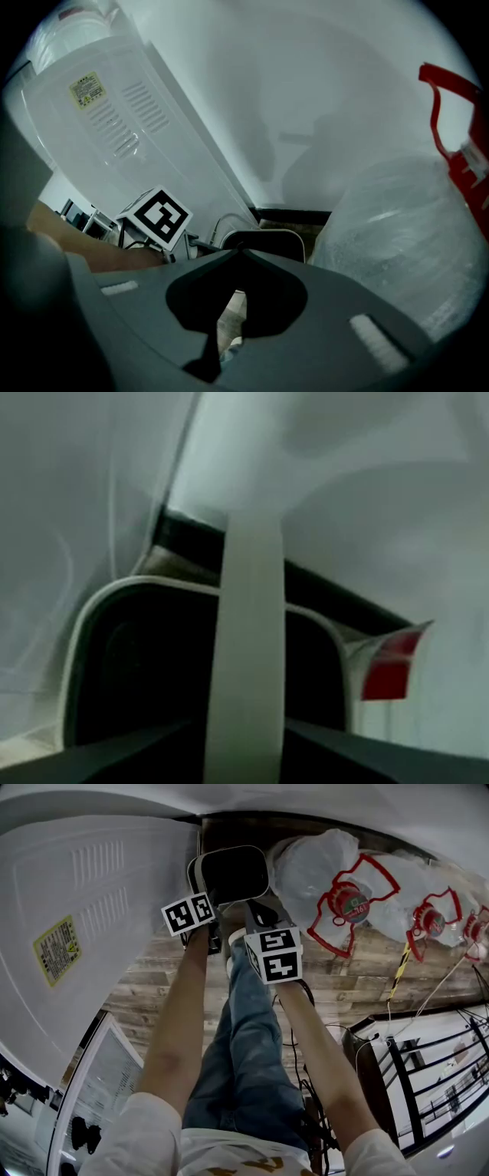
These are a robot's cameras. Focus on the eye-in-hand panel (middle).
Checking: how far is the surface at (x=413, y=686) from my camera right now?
22.3 cm
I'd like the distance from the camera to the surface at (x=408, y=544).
31.1 cm
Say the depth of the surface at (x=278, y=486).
28.3 cm
